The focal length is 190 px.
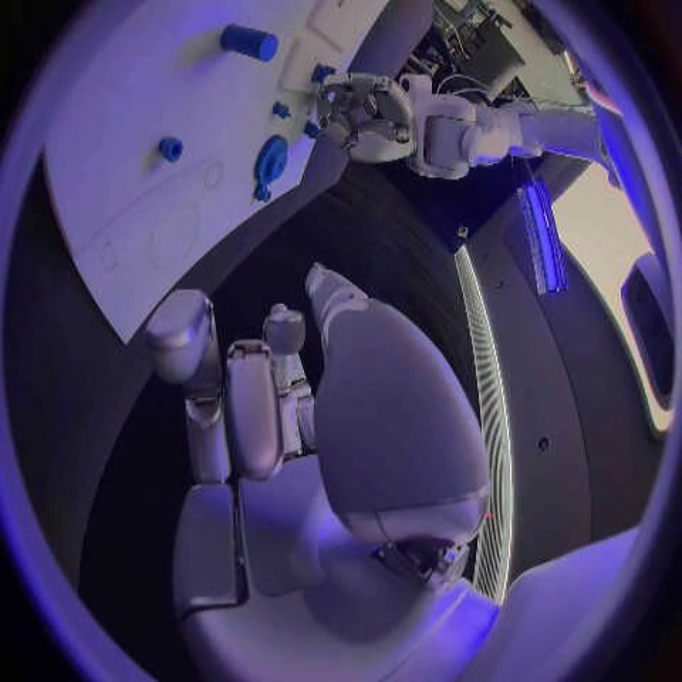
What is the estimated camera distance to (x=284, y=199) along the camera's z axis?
14.34 inches

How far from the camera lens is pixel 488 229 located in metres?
2.05

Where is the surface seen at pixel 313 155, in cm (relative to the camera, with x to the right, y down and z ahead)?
(-5.0, -32.7, 34.3)

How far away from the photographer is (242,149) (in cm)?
15.6

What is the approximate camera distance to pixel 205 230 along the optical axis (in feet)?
0.59

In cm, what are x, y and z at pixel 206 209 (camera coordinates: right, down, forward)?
(-14.3, -11.7, 16.3)

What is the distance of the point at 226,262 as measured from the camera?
28.8cm

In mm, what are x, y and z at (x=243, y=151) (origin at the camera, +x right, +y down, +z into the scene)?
(-104, -172, 160)

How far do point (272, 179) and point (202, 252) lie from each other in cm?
12.5

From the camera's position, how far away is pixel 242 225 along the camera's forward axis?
0.27 meters

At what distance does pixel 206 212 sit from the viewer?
0.17m

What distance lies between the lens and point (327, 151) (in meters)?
0.39

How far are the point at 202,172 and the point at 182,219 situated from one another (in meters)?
0.04

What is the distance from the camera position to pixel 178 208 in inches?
4.85
